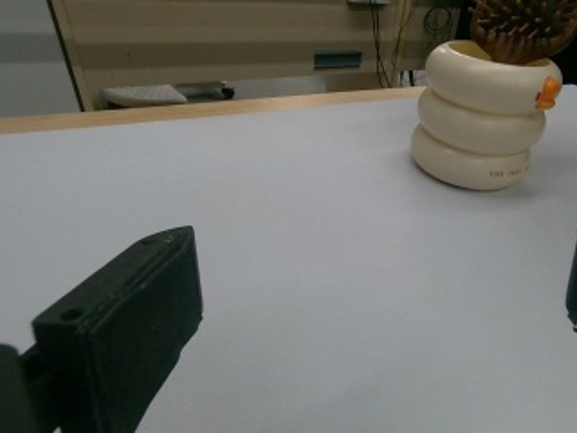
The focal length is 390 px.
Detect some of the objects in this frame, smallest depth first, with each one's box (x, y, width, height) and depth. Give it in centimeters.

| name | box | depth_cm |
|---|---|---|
| white ceramic cup | [426, 40, 137, 75] | 27.8 |
| white ceramic cup | [418, 88, 128, 67] | 29.5 |
| white ceramic cup | [411, 126, 119, 65] | 30.9 |

